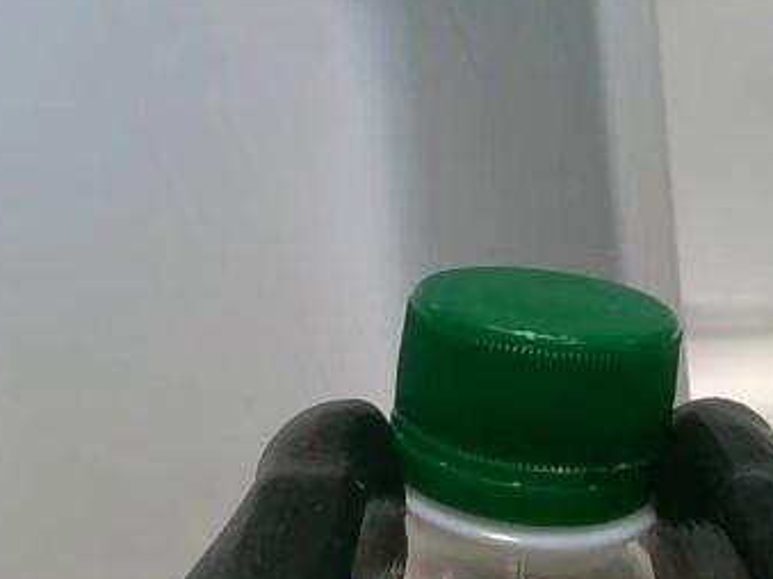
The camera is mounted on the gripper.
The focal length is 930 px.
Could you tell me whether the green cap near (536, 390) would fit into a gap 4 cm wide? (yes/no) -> yes
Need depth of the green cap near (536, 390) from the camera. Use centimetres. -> ~8.4 cm
